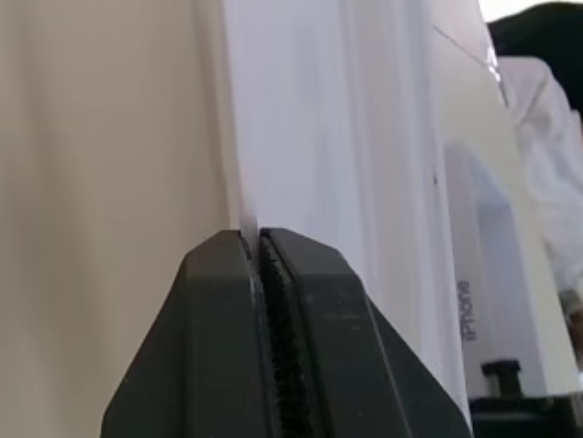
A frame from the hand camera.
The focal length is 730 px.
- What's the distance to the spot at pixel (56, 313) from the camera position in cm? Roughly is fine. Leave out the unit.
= 15
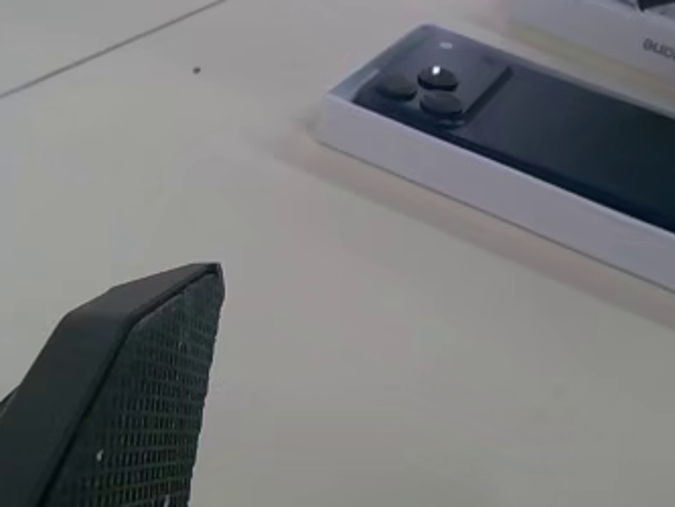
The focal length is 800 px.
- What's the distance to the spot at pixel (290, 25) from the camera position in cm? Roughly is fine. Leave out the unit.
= 38
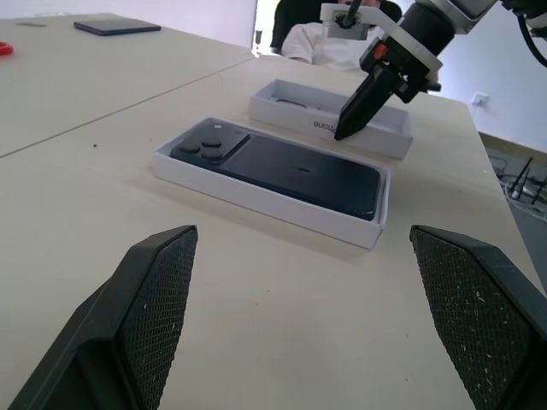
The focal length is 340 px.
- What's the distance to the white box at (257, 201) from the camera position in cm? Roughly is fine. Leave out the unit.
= 24
